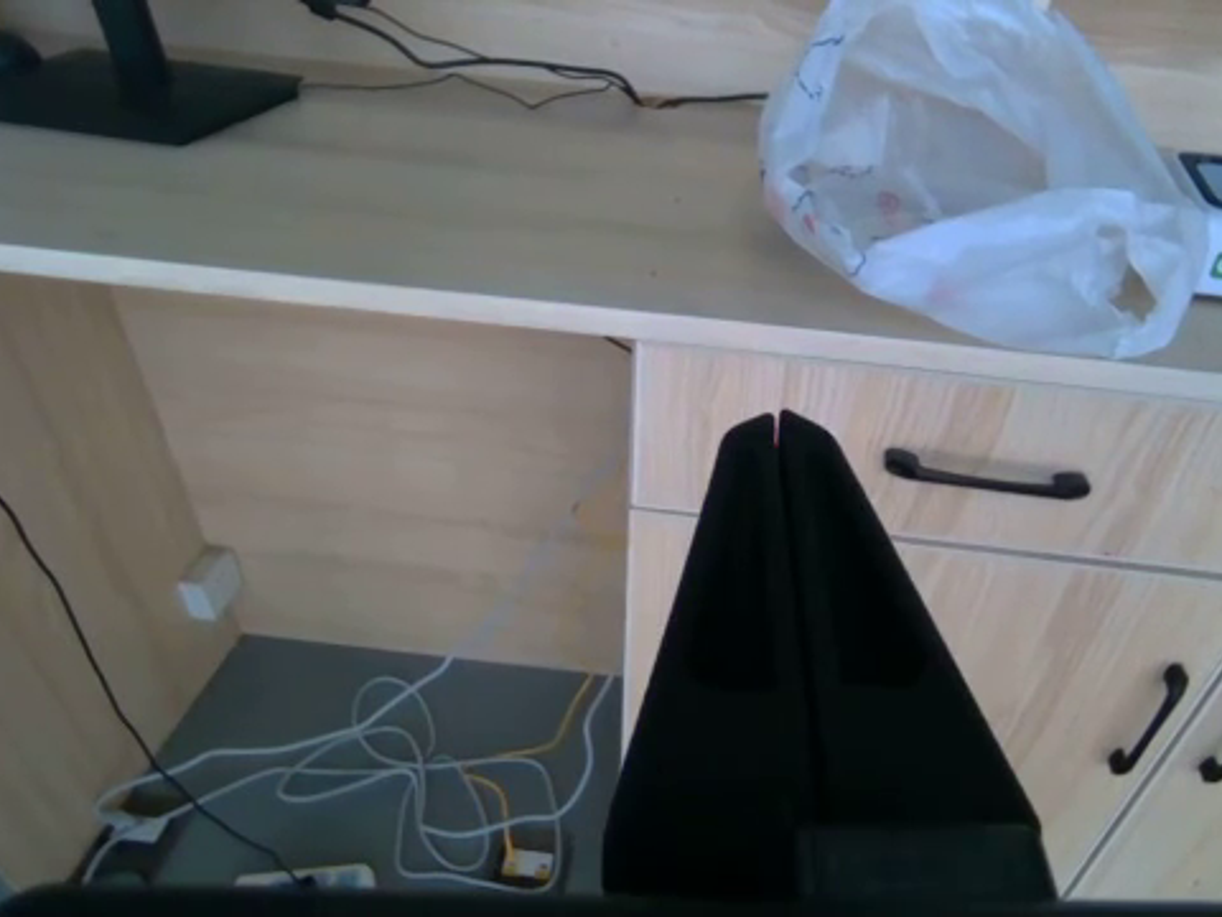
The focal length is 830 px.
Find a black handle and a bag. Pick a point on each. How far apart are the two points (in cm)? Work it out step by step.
Black handle: pixel (1121, 760), depth ≈ 71.1 cm
Bag: pixel (968, 182), depth ≈ 65.8 cm
Gap across the image ≈ 50.1 cm
Depth gap = 71.1 − 65.8 = 5.3 cm
Total distance = √(gap across the image² + depth gap²) = √(50.1² + 5.3²) = 50.4 cm
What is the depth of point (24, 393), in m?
0.97
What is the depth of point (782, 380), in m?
0.53
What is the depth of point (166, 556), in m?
1.27
